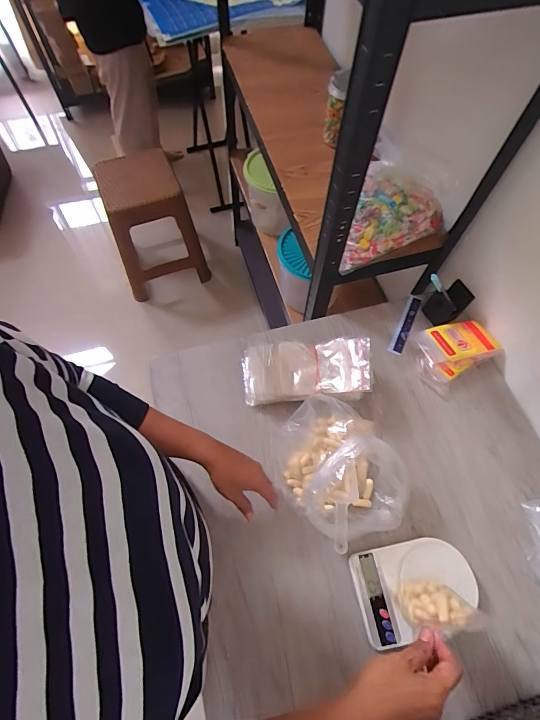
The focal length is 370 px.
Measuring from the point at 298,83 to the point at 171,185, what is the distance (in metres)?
0.53

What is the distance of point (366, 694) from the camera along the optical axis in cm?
38.3

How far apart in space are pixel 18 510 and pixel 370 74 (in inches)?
21.30

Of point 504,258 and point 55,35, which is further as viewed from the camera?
point 55,35

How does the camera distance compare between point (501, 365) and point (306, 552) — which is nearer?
point (306, 552)

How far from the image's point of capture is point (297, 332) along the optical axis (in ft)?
2.55

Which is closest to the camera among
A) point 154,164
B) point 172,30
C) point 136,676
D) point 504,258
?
point 136,676

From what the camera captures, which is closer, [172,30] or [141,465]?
[141,465]

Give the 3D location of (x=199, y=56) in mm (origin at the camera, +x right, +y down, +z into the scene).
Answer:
(-345, -1477, 1813)

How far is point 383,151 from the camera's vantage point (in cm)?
64.0

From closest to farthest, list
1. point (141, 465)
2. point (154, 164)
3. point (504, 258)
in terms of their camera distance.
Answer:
point (141, 465) → point (504, 258) → point (154, 164)

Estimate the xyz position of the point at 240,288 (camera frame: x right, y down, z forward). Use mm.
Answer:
(-137, -338, 1752)

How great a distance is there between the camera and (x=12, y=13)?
4.962ft

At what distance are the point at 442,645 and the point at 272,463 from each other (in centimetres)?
34.5

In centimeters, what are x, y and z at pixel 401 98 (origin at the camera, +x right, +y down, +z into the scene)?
(18.4, -36.5, 52.1)

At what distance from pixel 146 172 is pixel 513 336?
123.6cm

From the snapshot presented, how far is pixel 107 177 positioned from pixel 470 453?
1369 millimetres

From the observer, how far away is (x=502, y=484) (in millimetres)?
663

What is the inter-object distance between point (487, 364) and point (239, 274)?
122.0 centimetres

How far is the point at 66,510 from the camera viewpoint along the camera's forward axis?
24.3 centimetres

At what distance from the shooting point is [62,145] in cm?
227.5

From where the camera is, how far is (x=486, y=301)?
77.8 centimetres

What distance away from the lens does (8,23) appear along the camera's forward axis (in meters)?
1.59
